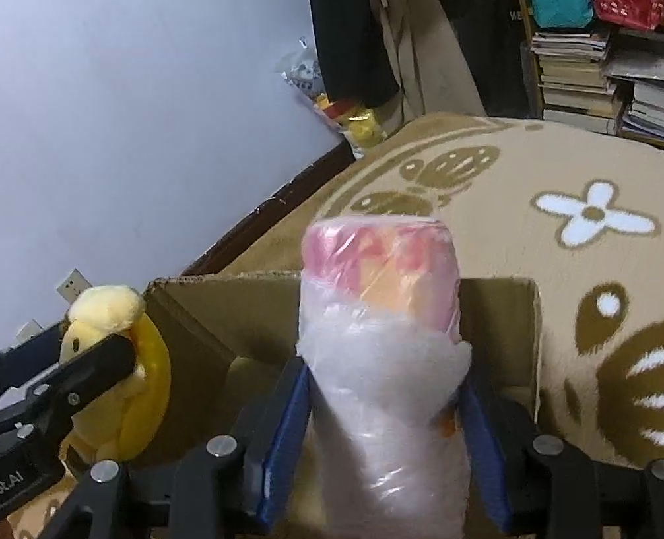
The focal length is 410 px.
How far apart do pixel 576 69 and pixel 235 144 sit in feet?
3.142

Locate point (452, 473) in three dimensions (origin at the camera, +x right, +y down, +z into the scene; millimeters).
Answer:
(33, 58, 101)

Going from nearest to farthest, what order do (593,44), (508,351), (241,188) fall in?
(508,351), (593,44), (241,188)

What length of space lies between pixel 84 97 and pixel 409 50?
0.864m

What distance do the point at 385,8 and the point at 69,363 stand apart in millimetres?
1015

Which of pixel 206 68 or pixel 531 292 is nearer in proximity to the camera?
pixel 531 292

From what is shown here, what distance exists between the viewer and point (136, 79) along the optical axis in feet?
2.953

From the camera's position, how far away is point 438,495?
100 millimetres

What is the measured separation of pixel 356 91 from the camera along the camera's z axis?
1.016 metres

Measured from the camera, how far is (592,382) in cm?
20.7

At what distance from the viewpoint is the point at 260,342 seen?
290 mm

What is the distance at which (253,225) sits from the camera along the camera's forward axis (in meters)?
1.279

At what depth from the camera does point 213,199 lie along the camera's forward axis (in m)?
1.178

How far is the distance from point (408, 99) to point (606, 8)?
1.947ft

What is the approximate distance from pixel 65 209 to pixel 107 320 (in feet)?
3.231

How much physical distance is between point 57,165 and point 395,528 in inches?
44.10

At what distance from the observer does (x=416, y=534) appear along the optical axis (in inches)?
3.84

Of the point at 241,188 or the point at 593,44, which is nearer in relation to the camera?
the point at 593,44

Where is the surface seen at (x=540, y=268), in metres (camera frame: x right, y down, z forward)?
(0.157, 0.000, 0.279)

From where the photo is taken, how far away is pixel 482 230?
13.17 inches

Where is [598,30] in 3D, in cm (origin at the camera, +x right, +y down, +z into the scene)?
(60.6, -56.9, 67.9)

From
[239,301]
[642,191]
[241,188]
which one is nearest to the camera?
[239,301]

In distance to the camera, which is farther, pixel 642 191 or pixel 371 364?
pixel 642 191
